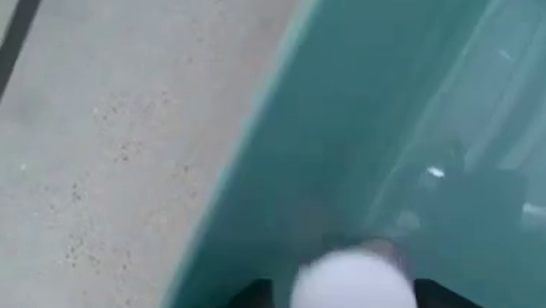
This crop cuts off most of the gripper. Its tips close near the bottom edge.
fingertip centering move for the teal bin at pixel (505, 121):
0.050 meters right, then 0.035 meters up
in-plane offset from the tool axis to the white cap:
0.000 meters right, then 0.006 meters up
